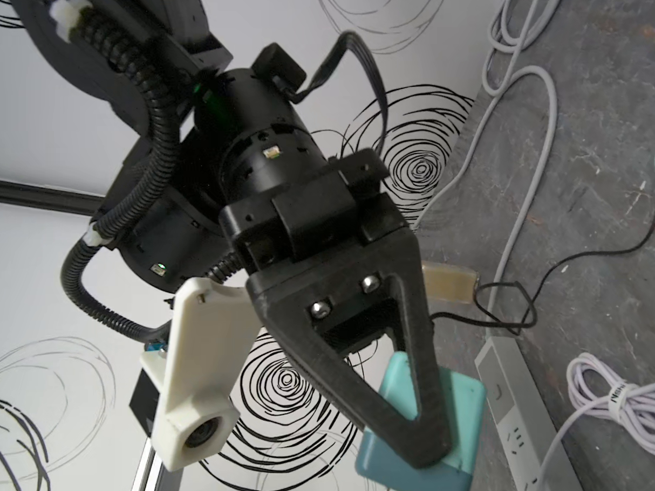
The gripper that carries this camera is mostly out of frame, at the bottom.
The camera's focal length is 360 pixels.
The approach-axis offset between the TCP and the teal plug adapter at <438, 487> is 2.2 cm.
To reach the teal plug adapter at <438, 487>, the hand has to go right.
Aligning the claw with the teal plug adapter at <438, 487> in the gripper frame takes 2.4 cm right and 2.9 cm down.
